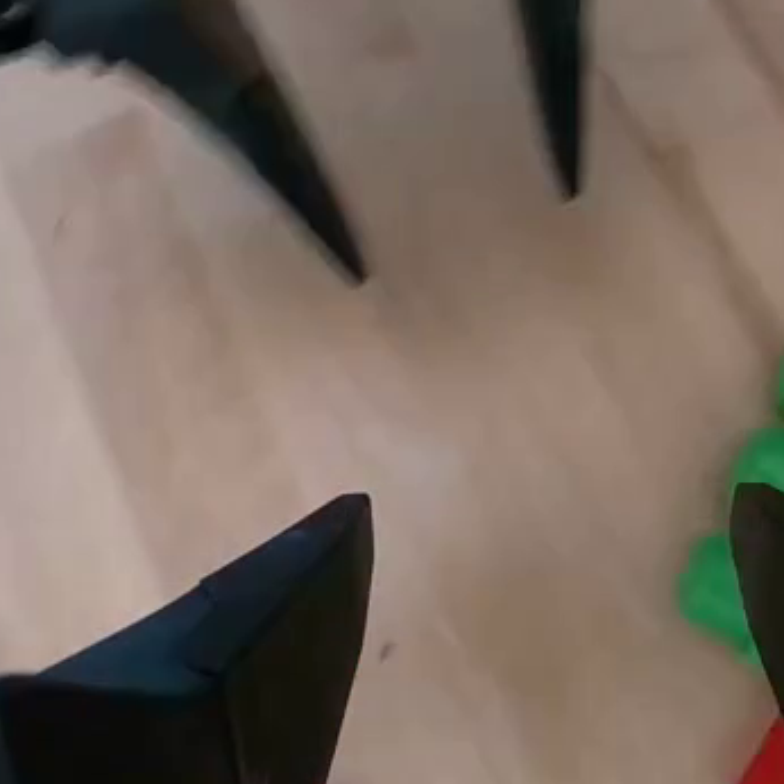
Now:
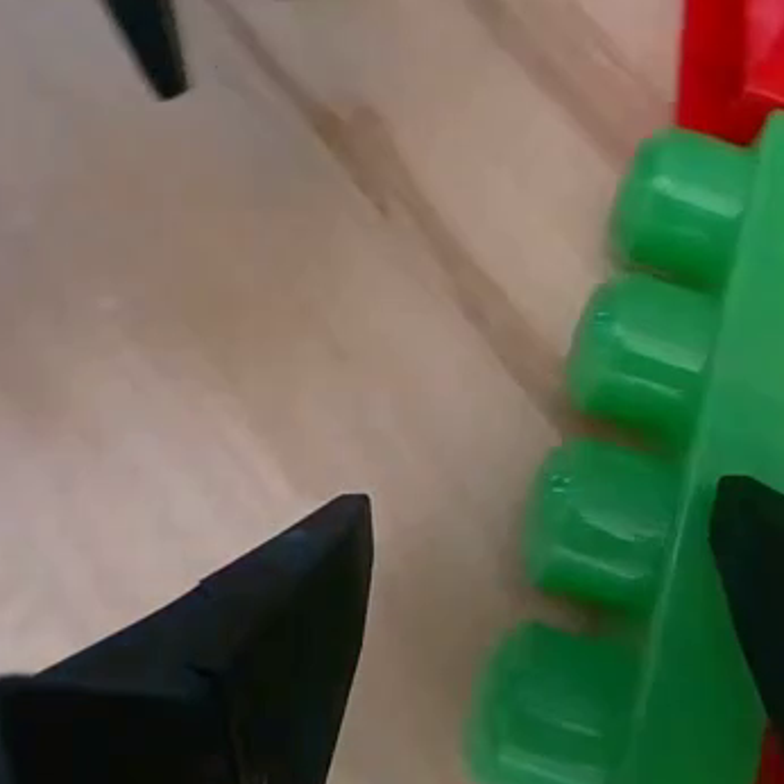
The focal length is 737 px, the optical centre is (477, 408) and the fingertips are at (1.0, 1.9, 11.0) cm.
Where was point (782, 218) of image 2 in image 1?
out of view
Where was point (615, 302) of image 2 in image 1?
out of view
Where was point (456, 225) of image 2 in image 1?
[733, 236]
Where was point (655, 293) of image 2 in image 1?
out of view
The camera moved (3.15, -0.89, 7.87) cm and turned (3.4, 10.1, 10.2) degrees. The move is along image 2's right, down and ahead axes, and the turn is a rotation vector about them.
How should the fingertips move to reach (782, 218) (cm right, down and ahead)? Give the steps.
In image 1: out of view, so can't triangulate
Estimated depth ≈ 11.2 cm
Right of the camera = (x - centre x) * depth / focal length = (782 - 477) * 11.2 / 737 = 4.6 cm
Down from the camera = (y - centre y) * depth / focal length = (218 - 408) * 11.2 / 737 = -2.9 cm
From the fingertips = (right, down, depth) - fingertips = (4.6, -2.9, 11.2) - (1.0, 1.9, 11.0) = (3.6, -4.8, 0.2) cm
Between the fingers? no
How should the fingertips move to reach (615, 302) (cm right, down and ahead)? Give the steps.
In image 1: out of view, so can't triangulate
Estimated depth ≈ 11.5 cm
Right of the camera = (x - centre x) * depth / focal length = (615 - 477) * 11.5 / 737 = 2.2 cm
Down from the camera = (y - centre y) * depth / focal length = (302 - 408) * 11.5 / 737 = -1.7 cm
From the fingertips = (right, down, depth) - fingertips = (2.2, -1.7, 11.5) - (1.0, 1.9, 11.0) = (1.2, -3.6, 0.5) cm
Between the fingers? no
